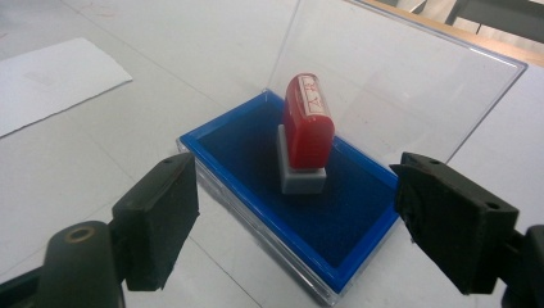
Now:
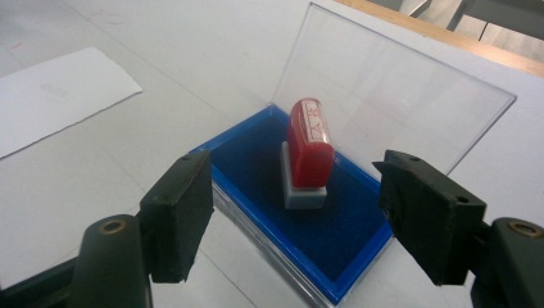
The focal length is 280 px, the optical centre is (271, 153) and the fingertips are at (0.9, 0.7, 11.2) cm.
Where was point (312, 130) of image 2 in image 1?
[309, 103]
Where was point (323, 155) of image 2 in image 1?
[322, 130]
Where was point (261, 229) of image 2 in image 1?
[257, 215]
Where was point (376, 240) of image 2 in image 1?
[380, 225]
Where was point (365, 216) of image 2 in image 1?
[367, 200]
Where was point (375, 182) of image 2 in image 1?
[377, 167]
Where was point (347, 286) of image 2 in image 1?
[350, 273]
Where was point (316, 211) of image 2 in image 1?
[315, 195]
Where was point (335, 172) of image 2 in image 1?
[335, 156]
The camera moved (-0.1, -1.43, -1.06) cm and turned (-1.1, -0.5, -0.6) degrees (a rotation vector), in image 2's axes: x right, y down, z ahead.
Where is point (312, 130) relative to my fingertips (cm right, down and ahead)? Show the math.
In image 1: (309, 103)
Lens distortion: small
Without the rotation = (309, 103) rotated by (1.1, 0.5, 0.6) degrees = (312, 98)
Disparity in y = 98 − 130 = -32 px
Pixels from centre = 98 − 153 = -55 px
Depth = (focal length × move down − pixels from centre × move ahead) / disparity = (280 × (-1.43) − (-55) × (-1.06)) / (-32) = (-400.4 − 58.3) / (-32) = -458.7 / (-32) = 14.3 cm
Right of the camera = (x − centre x) × depth / focal length = (312 − 271) × 14.3 / 280 = 2.1 cm
Down from the camera = (y − centre y) × depth / focal length = (130 − 153) × 14.3 / 280 = -1.2 cm
From the fingertips = (right, down, depth) − fingertips = (2.1, -1.2, 14.3) − (0.9, 0.7, 11.2) = (1.2, -1.9, 3.1) cm
Is that point where the fingertips would close? no
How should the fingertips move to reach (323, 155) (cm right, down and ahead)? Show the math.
In image 1: (322, 130)
Lens distortion: small
Without the rotation = (322, 130) rotated by (1.1, 0.5, 0.6) degrees = (325, 125)
Disparity in y = 125 − 155 = -30 px
Pixels from centre = 125 − 153 = -28 px
Depth = (focal length × move down − pixels from centre × move ahead) / disparity = (280 × (-1.43) − (-28) × (-1.06)) / (-30) = (-400.4 − 29.68) / (-30) = -430.08 / (-30) = 14.3 cm
Right of the camera = (x − centre x) × depth / focal length = (323 − 271) × 14.3 / 280 = 2.7 cm
Down from the camera = (y − centre y) × depth / focal length = (155 − 153) × 14.3 / 280 = 0.1 cm
From the fingertips = (right, down, depth) − fingertips = (2.7, 0.1, 14.3) − (0.9, 0.7, 11.2) = (1.8, -0.6, 3.1) cm
Is that point where the fingertips would close? no
